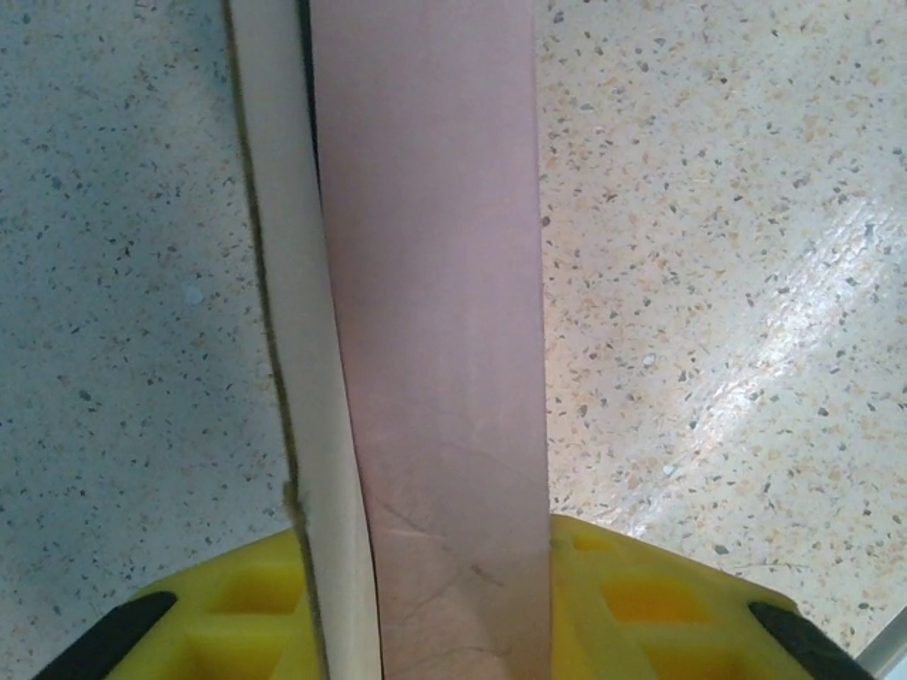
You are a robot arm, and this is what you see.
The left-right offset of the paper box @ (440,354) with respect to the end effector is 0.3 centimetres to the left.
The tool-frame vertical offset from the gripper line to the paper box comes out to 4.1 centimetres up.
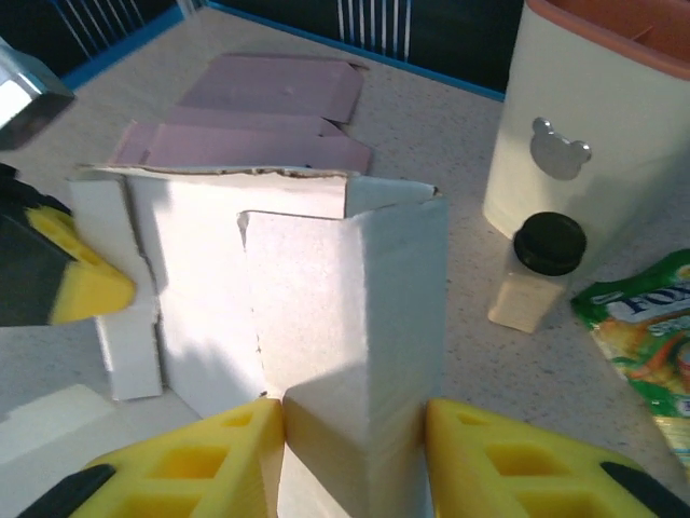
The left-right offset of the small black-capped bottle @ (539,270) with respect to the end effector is 12.2 centimetres to the right.
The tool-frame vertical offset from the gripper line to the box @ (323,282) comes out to 3.6 centimetres up.
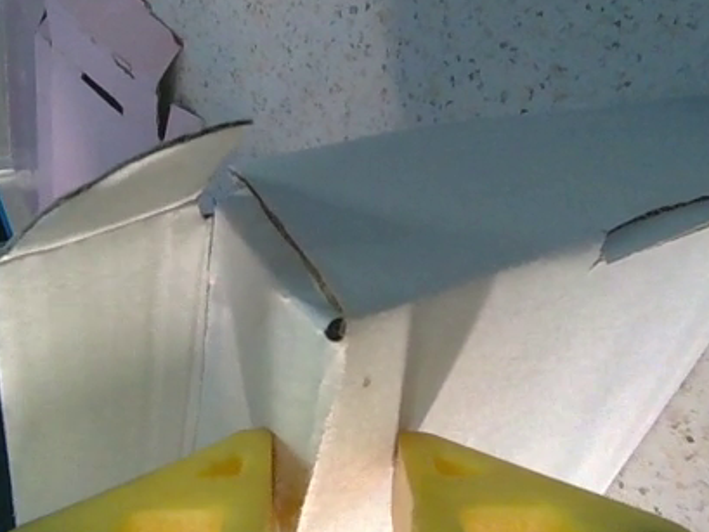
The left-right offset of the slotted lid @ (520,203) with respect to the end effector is 2.6 centimetres to the right.
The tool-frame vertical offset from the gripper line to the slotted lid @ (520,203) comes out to 3.1 centimetres up.
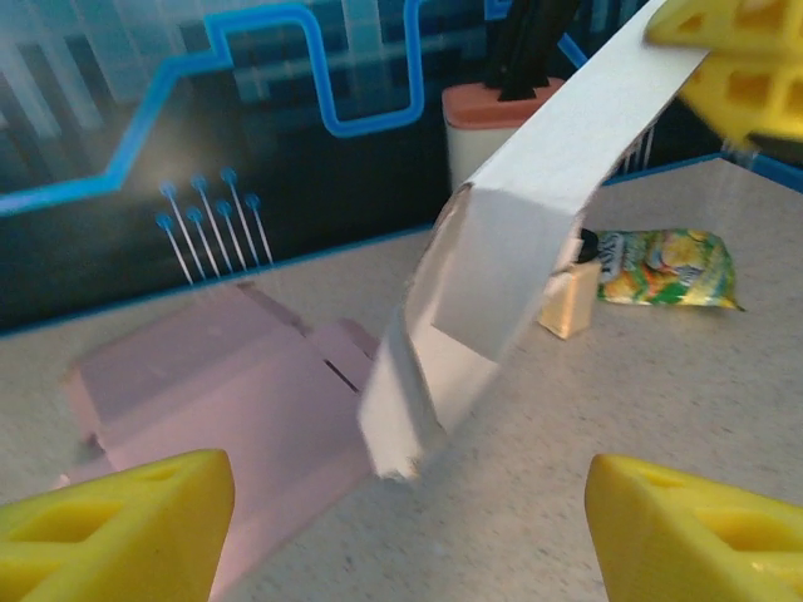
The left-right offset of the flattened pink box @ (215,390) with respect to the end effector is 17.8 centimetres to the left.
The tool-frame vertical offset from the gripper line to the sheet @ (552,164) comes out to 5.1 centimetres up.
